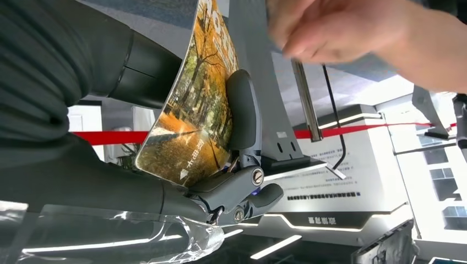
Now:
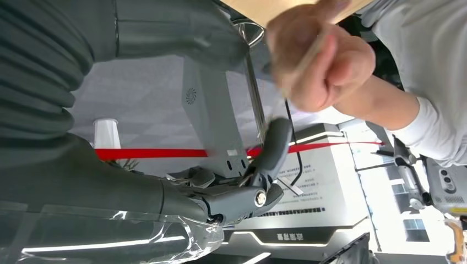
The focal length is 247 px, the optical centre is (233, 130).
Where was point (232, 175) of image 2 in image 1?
[284, 158]
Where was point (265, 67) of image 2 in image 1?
hidden
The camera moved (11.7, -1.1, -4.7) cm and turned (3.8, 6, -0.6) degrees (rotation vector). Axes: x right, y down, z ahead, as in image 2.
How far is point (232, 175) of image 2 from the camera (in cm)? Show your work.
Same point in image 1: (284, 158)
Lens distortion: small
With the camera's turn undone = (284, 158) rotated by (-3.8, -6, 0.6) degrees = (257, 175)
Parallax in x = 257 - 232 = 25 px
Pixels from centre = 257 - 233 = 24 px
Depth = (focal length * move right - pixels from centre * move ahead) / parallax = (247 * 11.7 - 24 * (-4.7)) / 25 = (2889.9 - (-112.8)) / 25 = 3002.7 / 25 = 120.1 cm
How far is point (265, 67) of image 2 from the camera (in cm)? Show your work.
Same point in image 1: hidden, so can't triangulate
Depth: about 254.1 cm
